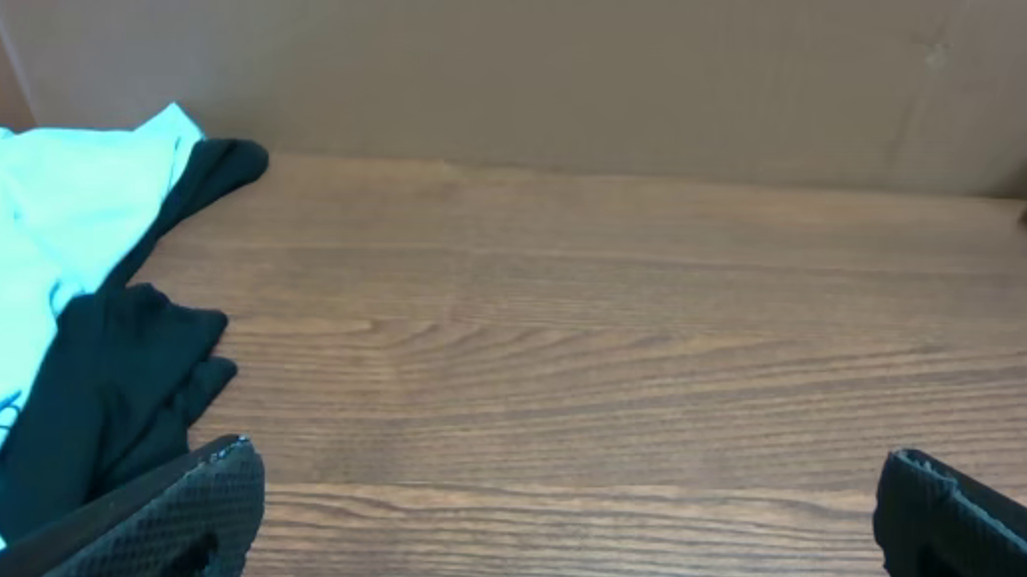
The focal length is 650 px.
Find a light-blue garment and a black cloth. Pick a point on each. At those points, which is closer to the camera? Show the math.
Light-blue garment: at (50, 193), depth ≈ 43.2 cm
Black cloth: at (130, 379), depth ≈ 30.1 cm
Compare the depths: 30.1 < 43.2
Closer to the camera: black cloth
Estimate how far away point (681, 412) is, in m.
0.351
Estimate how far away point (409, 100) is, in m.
0.582
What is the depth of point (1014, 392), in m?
0.393
